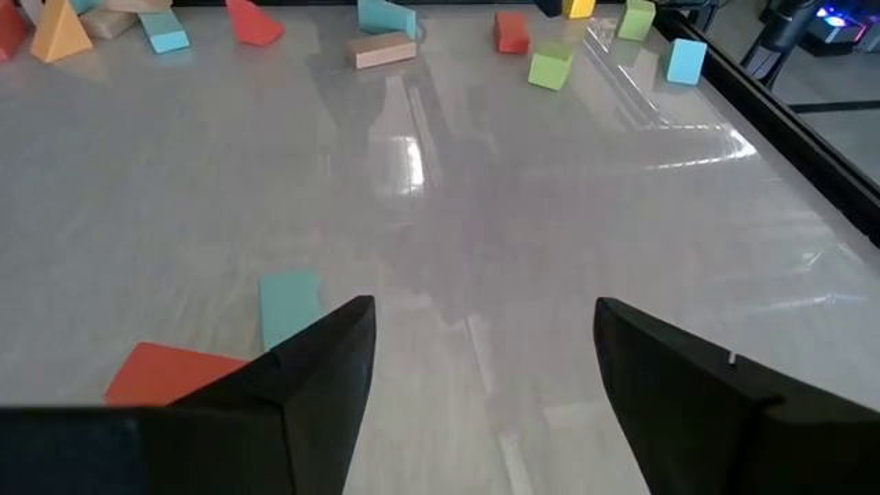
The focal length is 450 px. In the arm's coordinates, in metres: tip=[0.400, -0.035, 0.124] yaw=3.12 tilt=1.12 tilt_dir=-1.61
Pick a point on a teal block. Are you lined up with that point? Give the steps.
Teal block: pixel (292, 310)
Where the gripper would land if lowered straight down: (449, 479)
Offset right in the image ≈ -0.084 m
Offset up in the image ≈ 0.075 m
Image right, in the arm's axes = (cos(yaw), sin(yaw)) = (cos(3.12), sin(3.12)) = (-1.000, 0.022)
Image up, in the arm's axes = (-sin(yaw), cos(yaw)) = (-0.022, -1.000)
Move = offset right × image right + offset up × image up = -0.084 × (-1.000, 0.022) + 0.075 × (-0.022, -1.000) = (0.082, -0.077) m
Target = tip + move = (0.400, -0.035) + (0.082, -0.077) = (0.482, -0.112) m
Length of the move = √(0.082² + (-0.077)²) = 0.112 m
Lined up (within 0.02 m)? 0.112 ≥ 0.02, so no
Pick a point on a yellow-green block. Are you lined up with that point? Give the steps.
Yellow-green block: pixel (552, 57)
Where the gripper would land if lowered straight down: (449, 479)
Offset right in the image ≈ 0.092 m
Offset up in the image ≈ 0.333 m
Image right, in the arm's axes = (cos(yaw), sin(yaw)) = (cos(3.12), sin(3.12)) = (-1.000, 0.022)
Image up, in the arm's axes = (-sin(yaw), cos(yaw)) = (-0.022, -1.000)
Move = offset right × image right + offset up × image up = 0.092 × (-1.000, 0.022) + 0.333 × (-0.022, -1.000) = (-0.099, -0.331) m
Target = tip + move = (0.400, -0.035) + (-0.099, -0.331) = (0.301, -0.366) m
Length of the move = √((-0.099)² + (-0.331)²) = 0.345 m
Lined up (within 0.02 m)? 0.345 ≥ 0.02, so no
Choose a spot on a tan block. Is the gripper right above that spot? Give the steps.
Tan block: pixel (382, 48)
Where the gripper would land if lowered straight down: (449, 479)
Offset right in the image ≈ -0.061 m
Offset up in the image ≈ 0.357 m
Image right, in the arm's axes = (cos(yaw), sin(yaw)) = (cos(3.12), sin(3.12)) = (-1.000, 0.022)
Image up, in the arm's axes = (-sin(yaw), cos(yaw)) = (-0.022, -1.000)
Move = offset right × image right + offset up × image up = -0.061 × (-1.000, 0.022) + 0.357 × (-0.022, -1.000) = (0.053, -0.358) m
Target = tip + move = (0.400, -0.035) + (0.053, -0.358) = (0.453, -0.393) m
Length of the move = √(0.053² + (-0.358)²) = 0.362 m
Lined up (within 0.02 m)? 0.362 ≥ 0.02, so no
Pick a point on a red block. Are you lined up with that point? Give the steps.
Red block: pixel (257, 29)
Where the gripper would land if lowered straight down: (449, 479)
Offset right in the image ≈ -0.183 m
Offset up in the image ≈ 0.380 m
Image right, in the arm's axes = (cos(yaw), sin(yaw)) = (cos(3.12), sin(3.12)) = (-1.000, 0.022)
Image up, in the arm's axes = (-sin(yaw), cos(yaw)) = (-0.022, -1.000)
Move = offset right × image right + offset up × image up = -0.183 × (-1.000, 0.022) + 0.380 × (-0.022, -1.000) = (0.175, -0.384) m
Target = tip + move = (0.400, -0.035) + (0.175, -0.384) = (0.575, -0.419) m
Length of the move = √(0.175² + (-0.384)²) = 0.422 m
Lined up (within 0.02 m)? 0.422 ≥ 0.02, so no
